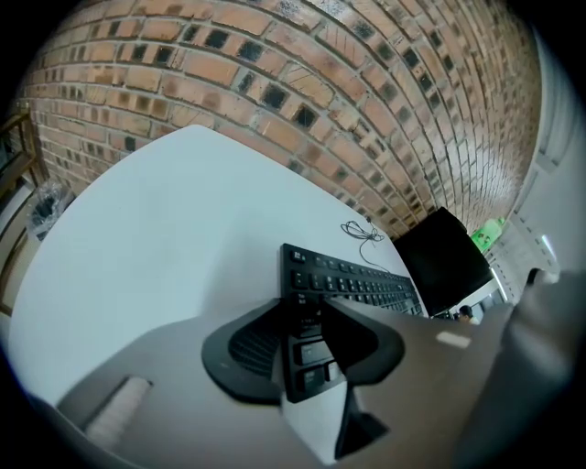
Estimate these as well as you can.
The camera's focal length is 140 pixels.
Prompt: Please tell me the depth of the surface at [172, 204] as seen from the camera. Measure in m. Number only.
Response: 0.107

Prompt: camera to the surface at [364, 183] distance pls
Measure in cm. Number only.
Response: 38.5

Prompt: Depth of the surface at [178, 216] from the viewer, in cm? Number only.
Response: 10.5

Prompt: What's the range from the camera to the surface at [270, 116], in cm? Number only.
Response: 23.7

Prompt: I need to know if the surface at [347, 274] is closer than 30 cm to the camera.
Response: Yes.

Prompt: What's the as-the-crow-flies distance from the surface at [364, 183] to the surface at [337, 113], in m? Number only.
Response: 0.220

